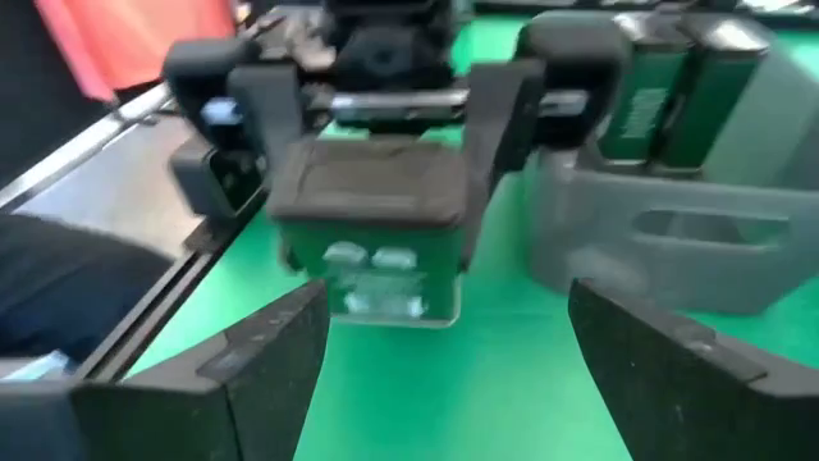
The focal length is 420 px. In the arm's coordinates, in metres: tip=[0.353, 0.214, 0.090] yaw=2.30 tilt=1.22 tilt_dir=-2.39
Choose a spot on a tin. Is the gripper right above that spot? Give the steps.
Tin: at (371, 256)
Spot straight below the gripper: (445, 446)
Offset right in the picture ≈ -0.021 m
Offset up in the picture ≈ 0.016 m
Picture right, in the arm's axes = (cos(yaw), sin(yaw)) = (cos(2.30), sin(2.30)) = (-0.666, 0.746)
Picture up, in the arm's axes = (-sin(yaw), cos(yaw)) = (-0.746, -0.666)
Move = offset right × picture right + offset up × picture up = -0.021 × (-0.666, 0.746) + 0.016 × (-0.746, -0.666) = (0.002, -0.026) m
Goal = tip + move = (0.353, 0.214) + (0.002, -0.026) = (0.355, 0.188) m
Distance to move = √(0.002² + (-0.026)²) = 0.026 m
Lined up (within 0.02 m)? 0.026 ≥ 0.02, so no
